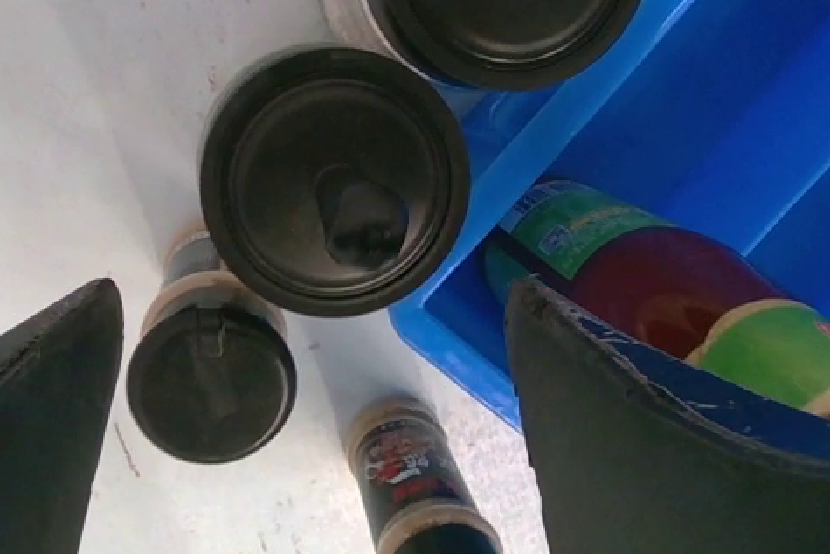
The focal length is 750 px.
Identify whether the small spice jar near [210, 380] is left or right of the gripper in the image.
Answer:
left
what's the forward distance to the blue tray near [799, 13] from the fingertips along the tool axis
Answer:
~6 in
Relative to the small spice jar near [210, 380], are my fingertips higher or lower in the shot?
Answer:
higher
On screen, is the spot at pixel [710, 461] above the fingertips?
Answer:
no
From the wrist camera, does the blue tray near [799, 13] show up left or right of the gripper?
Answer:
right
